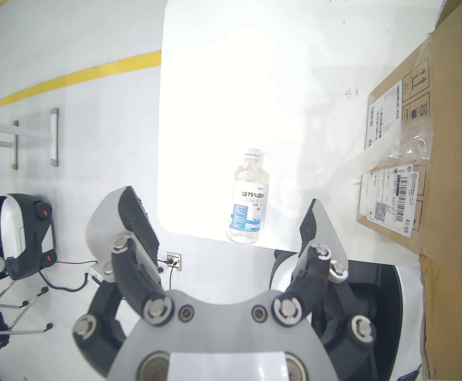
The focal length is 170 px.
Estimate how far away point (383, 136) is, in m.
0.24
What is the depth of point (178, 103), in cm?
39.9
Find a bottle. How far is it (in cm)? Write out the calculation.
Location: (249, 198)
Edges: (242, 243), (255, 148)
Size in pixels = sqrt((255 - 242)^2 + (243 - 148)^2) = 96 px
Real size ≈ 17.8 cm
Depth = focal length * real size / size in pixels = 170 * 17.8 / 96 = 31.5 cm
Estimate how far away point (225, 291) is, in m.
1.04
